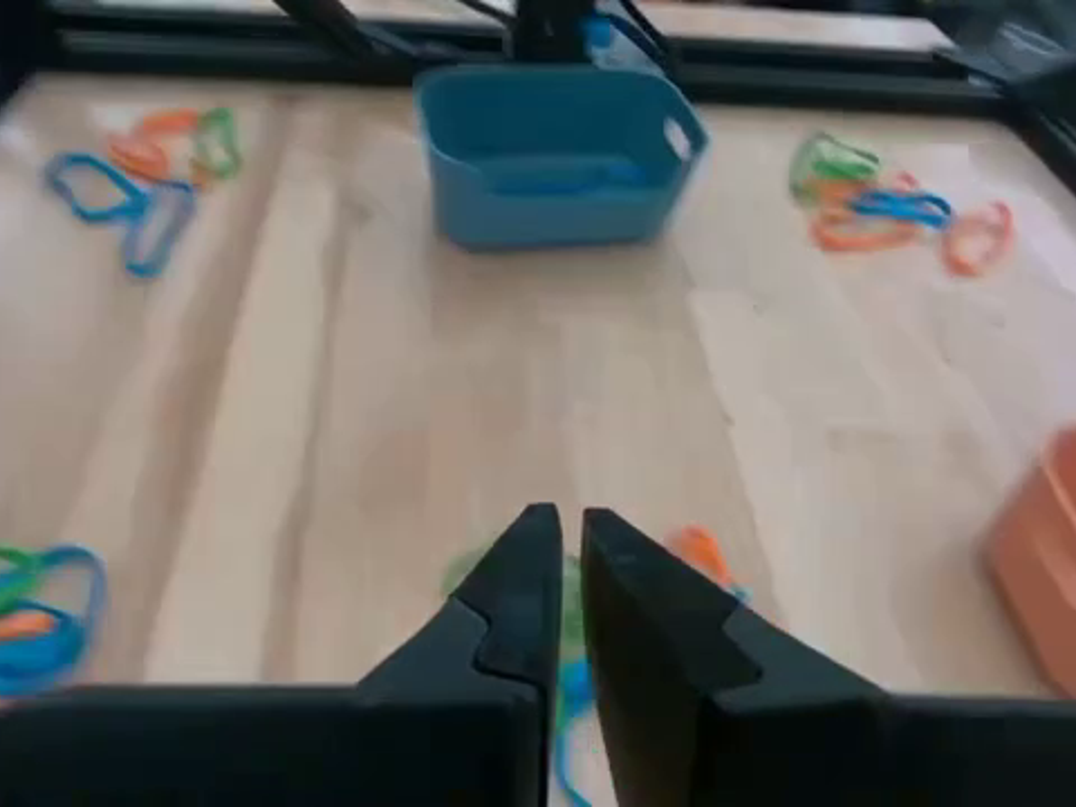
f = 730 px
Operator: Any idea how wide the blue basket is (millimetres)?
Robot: 146 mm
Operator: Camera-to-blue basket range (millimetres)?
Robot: 459 mm
